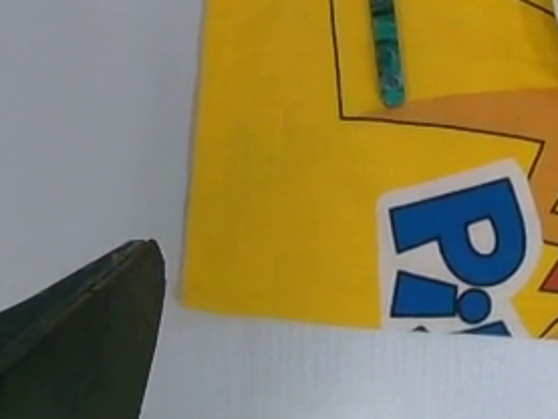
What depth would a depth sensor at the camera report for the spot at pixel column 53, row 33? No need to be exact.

40 cm

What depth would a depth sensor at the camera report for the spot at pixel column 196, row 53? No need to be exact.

40 cm

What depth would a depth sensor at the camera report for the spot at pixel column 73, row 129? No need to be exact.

40 cm

